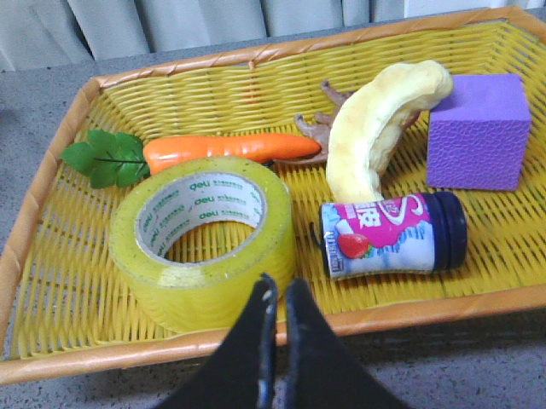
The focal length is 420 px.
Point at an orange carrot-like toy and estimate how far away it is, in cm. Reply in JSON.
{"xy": [167, 151], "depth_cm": 33.5}
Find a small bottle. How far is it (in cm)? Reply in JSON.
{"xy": [412, 233], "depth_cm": 23.4}
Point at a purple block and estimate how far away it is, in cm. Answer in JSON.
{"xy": [480, 125], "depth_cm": 27.2}
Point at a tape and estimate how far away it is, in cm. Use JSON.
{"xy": [198, 296], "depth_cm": 22.0}
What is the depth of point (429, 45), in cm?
37.6
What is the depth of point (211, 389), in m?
0.067
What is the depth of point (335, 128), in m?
0.323
